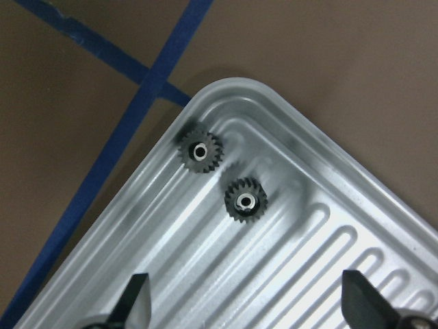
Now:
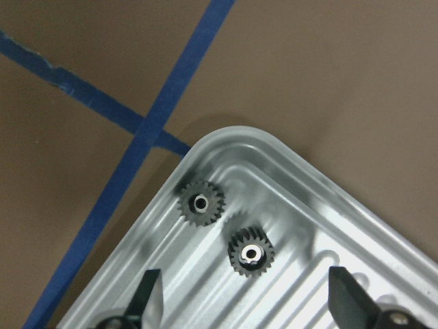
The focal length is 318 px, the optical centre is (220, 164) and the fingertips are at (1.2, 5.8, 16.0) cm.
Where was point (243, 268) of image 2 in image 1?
[238, 214]
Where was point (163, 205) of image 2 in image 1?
[163, 155]
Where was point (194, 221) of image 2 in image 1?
[193, 168]
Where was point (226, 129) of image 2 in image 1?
[227, 81]
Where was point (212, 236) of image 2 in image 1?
[210, 184]
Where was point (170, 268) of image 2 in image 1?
[170, 213]
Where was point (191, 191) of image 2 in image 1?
[191, 139]
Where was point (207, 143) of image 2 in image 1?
[207, 94]
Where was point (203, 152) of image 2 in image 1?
[204, 103]
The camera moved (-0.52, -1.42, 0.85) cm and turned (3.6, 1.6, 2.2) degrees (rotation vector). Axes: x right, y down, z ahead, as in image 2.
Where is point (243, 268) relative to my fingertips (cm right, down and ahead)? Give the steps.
Match in image 1: (238, 214)
Lens distortion: small
Corrected for the turn = (238, 214) rotated by (-3.6, -1.6, -2.2) degrees = (232, 234)
Disparity in y = 234 - 268 = -34 px
Pixels from centre = 234 - 164 = 70 px
Depth = (focal length * move down - pixels from centre * move ahead) / disparity = (318 * (-1.42) - 70 * 0.85) / (-34) = (-451.56 - 59.5) / (-34) = -511.06 / (-34) = 15.0 cm
Right of the camera = (x - centre x) * depth / focal length = (243 - 220) * 15.0 / 318 = 1.1 cm
Down from the camera = (y - centre y) * depth / focal length = (268 - 164) * 15.0 / 318 = 4.9 cm
From the fingertips = (right, down, depth) - fingertips = (1.1, 4.9, 15.0) - (1.2, 5.8, 16.0) = (-0.1, -0.9, -1.0) cm
Between the fingers? yes
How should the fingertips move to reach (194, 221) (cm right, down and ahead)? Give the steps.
Match in image 1: (193, 168)
Lens distortion: small
Corrected for the turn = (193, 168) rotated by (-3.6, -1.6, -2.2) degrees = (185, 189)
Disparity in y = 189 - 221 = -32 px
Pixels from centre = 189 - 164 = 25 px
Depth = (focal length * move down - pixels from centre * move ahead) / disparity = (318 * (-1.42) - 25 * 0.85) / (-32) = (-451.56 - 21.25) / (-32) = -472.81 / (-32) = 14.8 cm
Right of the camera = (x - centre x) * depth / focal length = (194 - 220) * 14.8 / 318 = -1.2 cm
Down from the camera = (y - centre y) * depth / focal length = (221 - 164) * 14.8 / 318 = 2.7 cm
From the fingertips = (right, down, depth) - fingertips = (-1.2, 2.7, 14.8) - (1.2, 5.8, 16.0) = (-2.4, -3.1, -1.2) cm
Between the fingers? no
